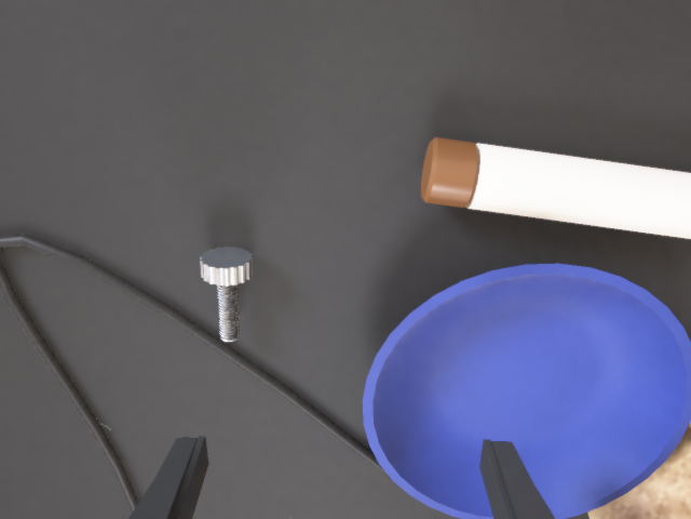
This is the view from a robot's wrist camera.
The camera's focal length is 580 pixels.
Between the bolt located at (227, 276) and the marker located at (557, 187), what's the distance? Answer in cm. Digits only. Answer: 8.8
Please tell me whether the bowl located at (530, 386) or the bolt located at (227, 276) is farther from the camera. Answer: bowl
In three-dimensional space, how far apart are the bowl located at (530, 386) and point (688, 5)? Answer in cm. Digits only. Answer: 11.2
